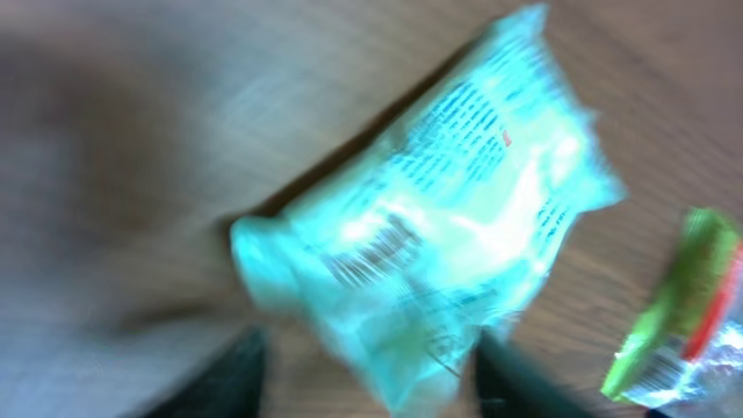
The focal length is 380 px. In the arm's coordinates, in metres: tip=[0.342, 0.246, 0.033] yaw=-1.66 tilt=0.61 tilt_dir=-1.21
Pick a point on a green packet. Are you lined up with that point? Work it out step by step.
Green packet: at (664, 358)
Going straight down, the gripper lands at: (340, 321)
Gap right in the picture ≈ 0.224 m
Gap up in the picture ≈ -0.082 m
Picture right, in the arm's axes = (cos(yaw), sin(yaw)) = (cos(-1.66), sin(-1.66)) = (-0.089, -0.996)
Picture up, in the arm's axes = (-sin(yaw), cos(yaw)) = (0.996, -0.089)
Move = gap right × picture right + gap up × picture up = 0.224 × (-0.089, -0.996) + (-0.082) × (0.996, -0.089) = (-0.102, -0.216) m
Goal = tip + move = (0.342, 0.246) + (-0.102, -0.216) = (0.240, 0.030) m
Distance to move = √((-0.102)² + (-0.216)²) = 0.239 m
Lined up (within 0.02 m)? 0.239 ≥ 0.02, so no
